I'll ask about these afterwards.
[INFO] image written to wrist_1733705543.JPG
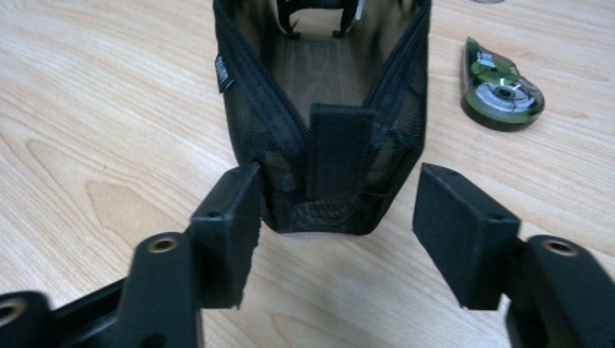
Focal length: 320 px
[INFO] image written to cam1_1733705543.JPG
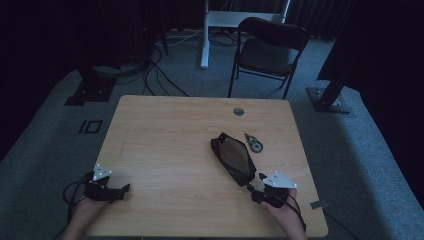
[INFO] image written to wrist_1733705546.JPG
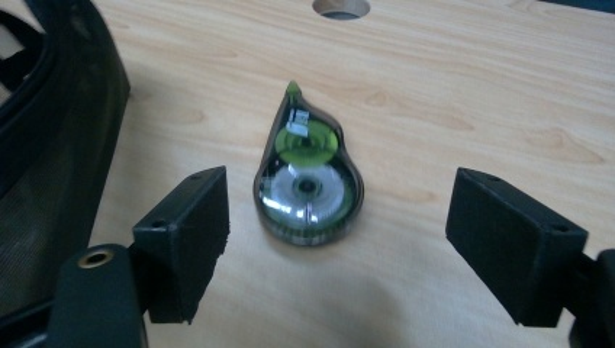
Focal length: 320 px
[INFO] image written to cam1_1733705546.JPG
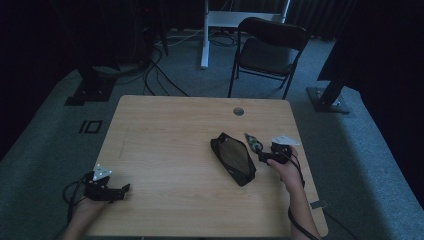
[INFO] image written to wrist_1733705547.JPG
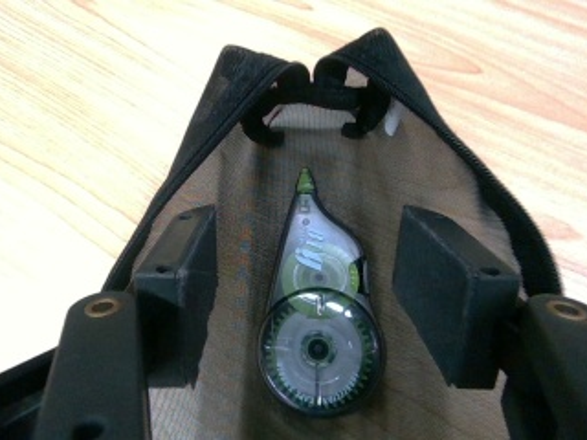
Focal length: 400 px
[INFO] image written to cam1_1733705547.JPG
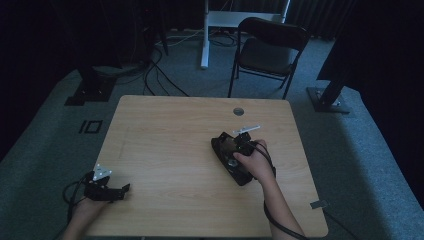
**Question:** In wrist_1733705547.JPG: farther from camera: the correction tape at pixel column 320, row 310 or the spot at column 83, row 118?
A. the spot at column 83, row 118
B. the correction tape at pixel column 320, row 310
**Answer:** A.

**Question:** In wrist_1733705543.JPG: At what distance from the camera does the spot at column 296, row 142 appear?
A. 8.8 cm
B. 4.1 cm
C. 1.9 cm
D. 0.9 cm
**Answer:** A.

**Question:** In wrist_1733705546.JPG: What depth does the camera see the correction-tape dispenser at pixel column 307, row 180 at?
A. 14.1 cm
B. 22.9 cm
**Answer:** A.

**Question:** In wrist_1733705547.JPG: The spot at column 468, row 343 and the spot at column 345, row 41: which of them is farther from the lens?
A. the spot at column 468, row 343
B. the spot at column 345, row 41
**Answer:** B.

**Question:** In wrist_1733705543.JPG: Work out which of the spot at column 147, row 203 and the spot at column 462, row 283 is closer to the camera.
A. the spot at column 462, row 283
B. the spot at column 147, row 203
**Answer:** A.

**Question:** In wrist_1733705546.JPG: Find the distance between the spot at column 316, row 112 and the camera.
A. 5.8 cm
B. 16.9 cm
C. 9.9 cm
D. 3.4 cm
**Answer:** B.

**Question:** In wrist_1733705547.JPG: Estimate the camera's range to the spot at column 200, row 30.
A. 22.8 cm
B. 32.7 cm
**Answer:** A.

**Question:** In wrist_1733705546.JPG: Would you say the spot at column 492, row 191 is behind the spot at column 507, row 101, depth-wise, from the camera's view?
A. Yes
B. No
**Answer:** B.

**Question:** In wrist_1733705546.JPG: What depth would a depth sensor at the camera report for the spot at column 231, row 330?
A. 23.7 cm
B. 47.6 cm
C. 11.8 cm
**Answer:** C.

